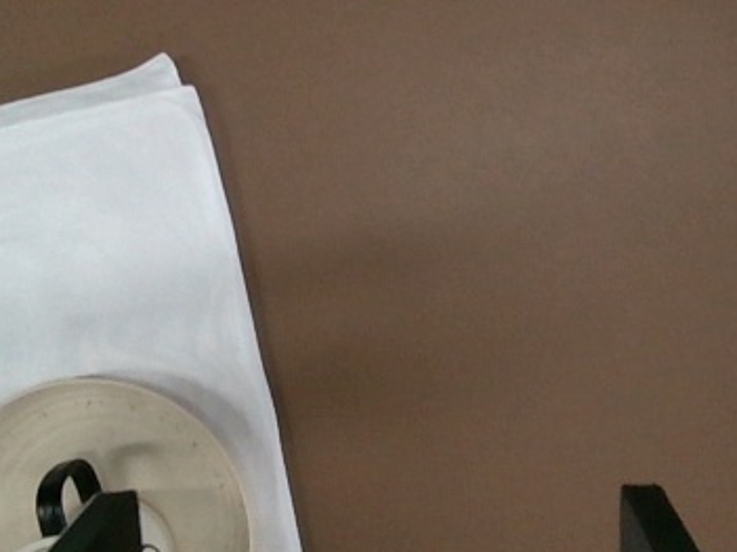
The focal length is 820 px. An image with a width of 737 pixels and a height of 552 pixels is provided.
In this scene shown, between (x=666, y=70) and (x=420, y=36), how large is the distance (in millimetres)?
179

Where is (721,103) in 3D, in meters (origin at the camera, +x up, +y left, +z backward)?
(0.124, -0.255, -0.561)

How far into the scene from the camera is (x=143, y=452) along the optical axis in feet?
1.979

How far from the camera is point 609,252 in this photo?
1.893ft

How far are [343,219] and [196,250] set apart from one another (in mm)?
107

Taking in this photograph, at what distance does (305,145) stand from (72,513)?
29.9 cm

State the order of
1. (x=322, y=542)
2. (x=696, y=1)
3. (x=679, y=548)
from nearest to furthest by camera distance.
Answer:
(x=679, y=548), (x=696, y=1), (x=322, y=542)

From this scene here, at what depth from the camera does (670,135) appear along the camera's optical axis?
1.856ft

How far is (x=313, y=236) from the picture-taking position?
591 mm

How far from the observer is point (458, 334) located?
0.590 metres

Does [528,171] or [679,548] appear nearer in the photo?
[679,548]

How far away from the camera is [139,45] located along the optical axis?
0.587 m

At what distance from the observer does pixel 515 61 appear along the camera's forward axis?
569mm

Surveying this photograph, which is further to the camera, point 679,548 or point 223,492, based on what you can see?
point 223,492

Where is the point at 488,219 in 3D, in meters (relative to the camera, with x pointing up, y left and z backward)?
(0.041, -0.087, -0.581)

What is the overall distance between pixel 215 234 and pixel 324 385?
0.134 meters

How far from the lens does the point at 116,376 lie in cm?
60.4

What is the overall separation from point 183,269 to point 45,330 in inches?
4.28

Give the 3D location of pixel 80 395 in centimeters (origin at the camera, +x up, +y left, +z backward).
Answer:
(-8.3, 20.2, -60.0)

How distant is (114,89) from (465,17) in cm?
25.7

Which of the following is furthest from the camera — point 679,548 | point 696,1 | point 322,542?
point 322,542

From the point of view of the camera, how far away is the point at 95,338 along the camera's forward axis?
603mm
